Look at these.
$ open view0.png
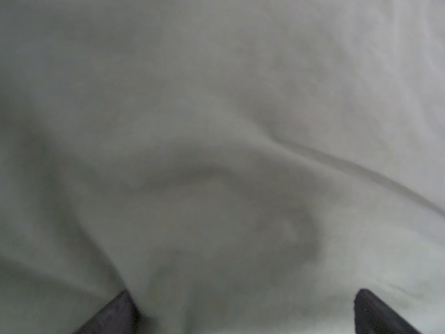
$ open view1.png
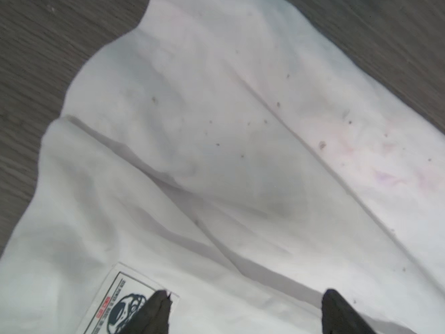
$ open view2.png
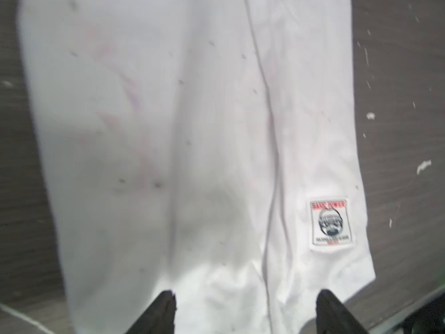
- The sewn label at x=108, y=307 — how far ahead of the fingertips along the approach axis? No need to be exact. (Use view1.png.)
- 0.02 m
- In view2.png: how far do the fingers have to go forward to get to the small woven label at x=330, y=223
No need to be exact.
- 0.11 m
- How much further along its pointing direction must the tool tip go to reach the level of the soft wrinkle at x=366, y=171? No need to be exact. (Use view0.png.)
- 0.05 m
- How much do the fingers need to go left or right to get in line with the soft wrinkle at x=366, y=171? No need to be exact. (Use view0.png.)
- 0.07 m right
